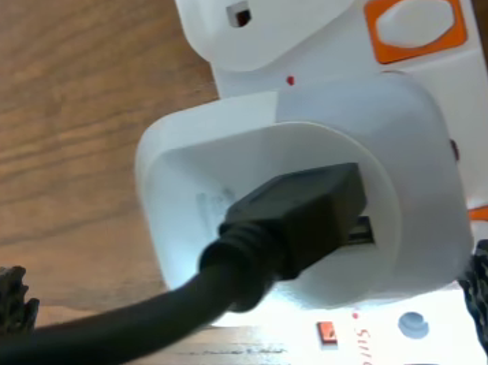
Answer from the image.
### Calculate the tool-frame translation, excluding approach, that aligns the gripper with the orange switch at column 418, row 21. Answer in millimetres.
Right 43 millimetres; up 52 millimetres

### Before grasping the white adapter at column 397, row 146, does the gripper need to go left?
No

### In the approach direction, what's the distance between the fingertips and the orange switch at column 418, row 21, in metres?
Around 0.03 metres

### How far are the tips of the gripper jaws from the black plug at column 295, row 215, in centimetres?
Around 5 centimetres

